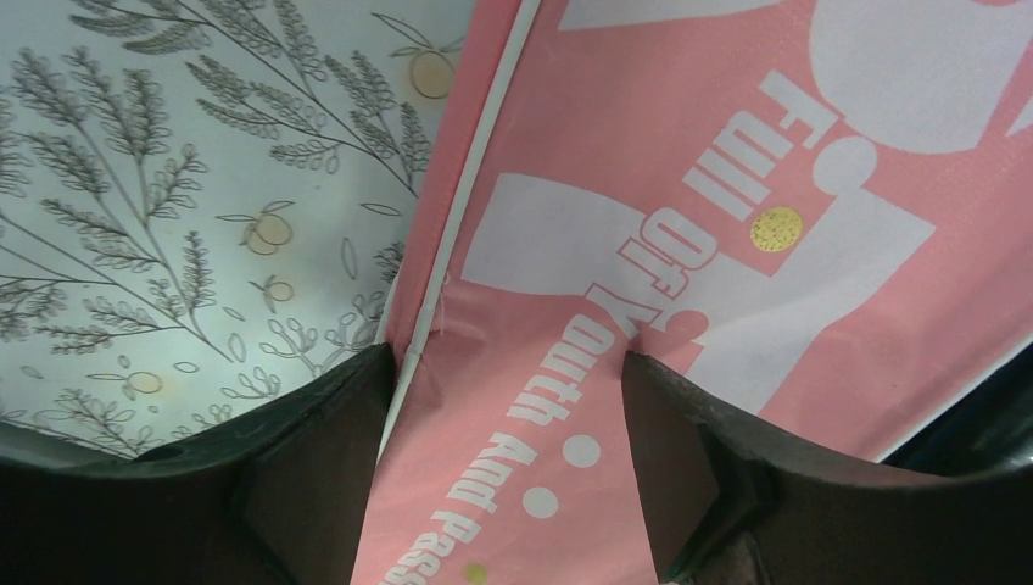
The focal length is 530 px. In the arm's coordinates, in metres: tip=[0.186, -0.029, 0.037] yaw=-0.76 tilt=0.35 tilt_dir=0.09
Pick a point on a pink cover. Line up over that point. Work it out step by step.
Pink cover: pixel (681, 244)
Spot straight below the gripper: (510, 360)
Gap right in the image ≈ 0.045 m
Gap up in the image ≈ 0.034 m
Image right, in the arm's axes = (cos(yaw), sin(yaw)) = (cos(-0.76), sin(-0.76)) = (0.725, -0.689)
Image up, in the arm's axes = (-sin(yaw), cos(yaw)) = (0.689, 0.725)
Move = gap right × image right + gap up × image up = 0.045 × (0.725, -0.689) + 0.034 × (0.689, 0.725) = (0.056, -0.006) m
New position = tip + move = (0.186, -0.029) + (0.056, -0.006) = (0.242, -0.035) m
Distance to move = √(0.056² + (-0.006)²) = 0.056 m
Lined up to begin with (within 0.02 m)? 0.056 ≥ 0.02, so no
